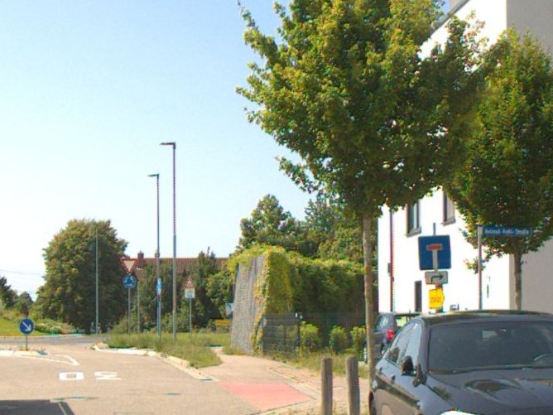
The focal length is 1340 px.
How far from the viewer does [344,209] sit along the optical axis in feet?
59.3

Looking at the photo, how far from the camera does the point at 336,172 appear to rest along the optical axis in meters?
18.1

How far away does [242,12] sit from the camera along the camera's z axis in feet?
60.3

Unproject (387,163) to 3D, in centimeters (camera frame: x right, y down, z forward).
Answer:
(142, -53, 1737)

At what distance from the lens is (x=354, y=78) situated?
54.6 ft

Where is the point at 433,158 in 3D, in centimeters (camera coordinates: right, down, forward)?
(206, -61, 1782)

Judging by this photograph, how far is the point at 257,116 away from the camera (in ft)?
57.3

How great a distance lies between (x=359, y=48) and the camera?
17.6m

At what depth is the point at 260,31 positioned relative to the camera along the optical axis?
18454 millimetres

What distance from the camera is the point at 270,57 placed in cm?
1762

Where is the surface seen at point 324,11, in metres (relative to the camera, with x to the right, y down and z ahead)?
(0.61, -2.41, 17.57)

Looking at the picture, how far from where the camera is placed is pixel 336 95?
53.4 feet
